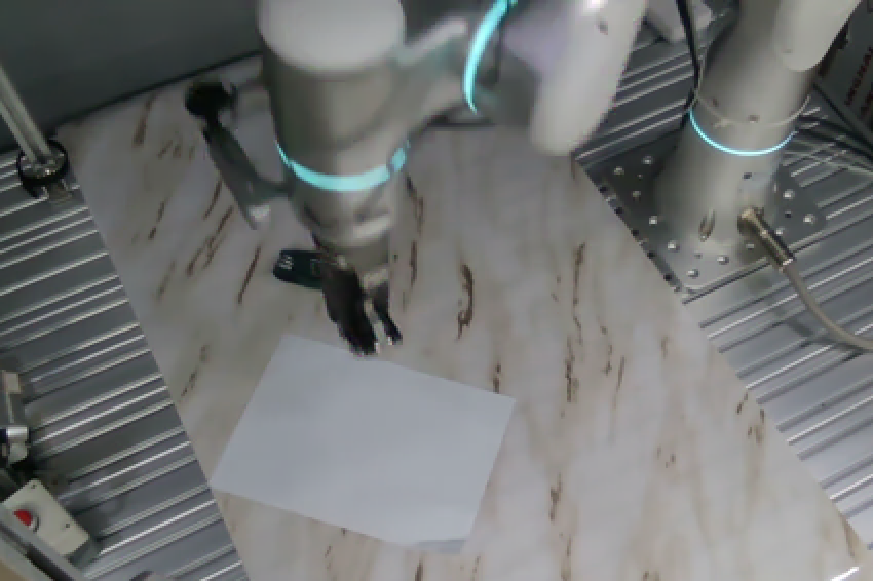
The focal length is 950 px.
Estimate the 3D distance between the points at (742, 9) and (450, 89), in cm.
40.3
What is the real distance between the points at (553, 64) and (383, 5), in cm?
12.7
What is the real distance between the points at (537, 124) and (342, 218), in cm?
17.6
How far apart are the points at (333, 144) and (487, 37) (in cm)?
13.3
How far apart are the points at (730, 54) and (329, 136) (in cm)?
51.3
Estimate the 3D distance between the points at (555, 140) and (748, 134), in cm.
44.9
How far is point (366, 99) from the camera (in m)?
0.645
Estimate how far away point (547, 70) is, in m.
0.657
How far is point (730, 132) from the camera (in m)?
1.063
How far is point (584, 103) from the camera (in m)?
0.671
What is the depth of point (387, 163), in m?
0.718
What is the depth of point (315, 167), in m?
0.699
